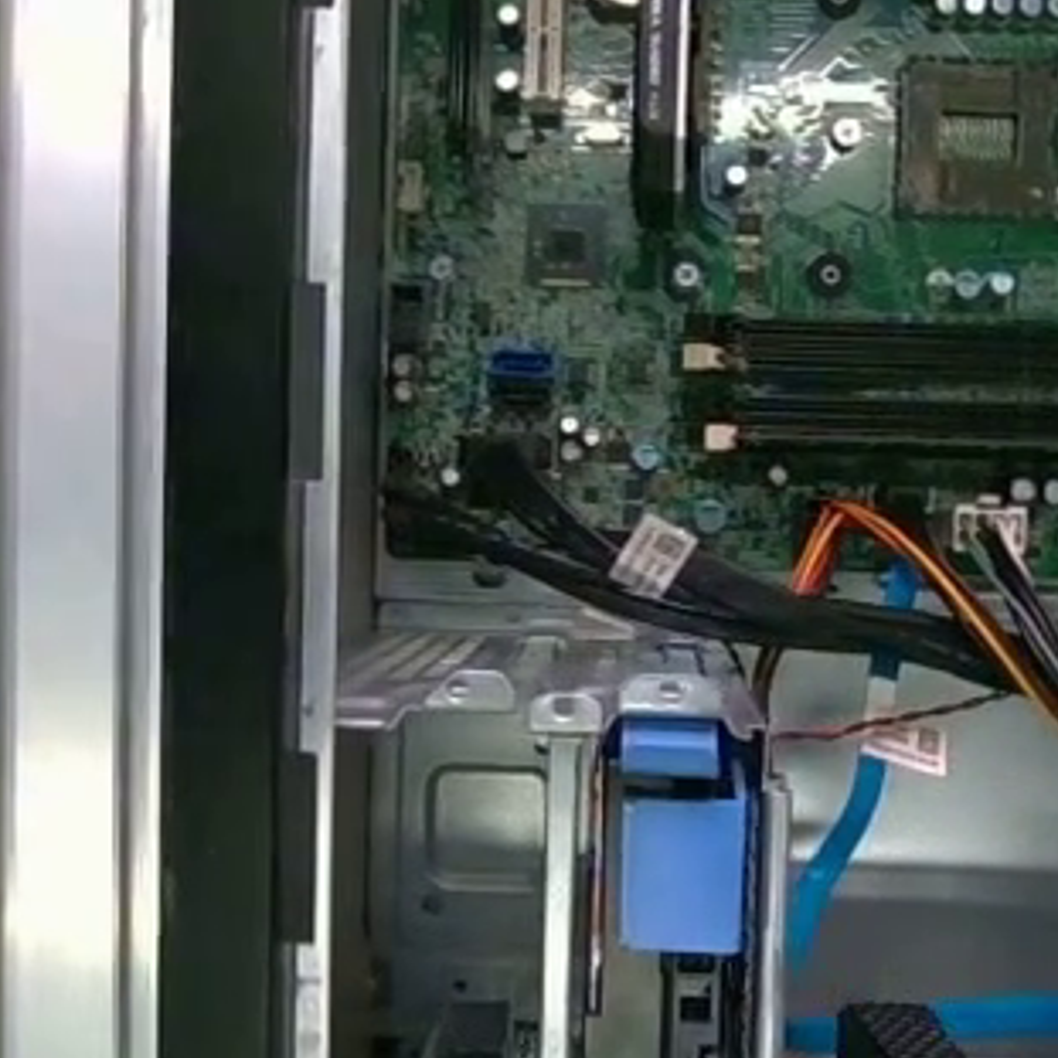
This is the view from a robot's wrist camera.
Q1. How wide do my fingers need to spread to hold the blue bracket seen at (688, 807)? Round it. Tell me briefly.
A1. The blue bracket seen at (688, 807) measures 0.02 m across.

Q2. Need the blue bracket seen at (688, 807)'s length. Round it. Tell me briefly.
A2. Measured end to end, the blue bracket seen at (688, 807) is approximately 0.04 m.

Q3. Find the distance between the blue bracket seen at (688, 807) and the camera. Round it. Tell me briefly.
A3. The range from the camera to the blue bracket seen at (688, 807) is 0.23 m.

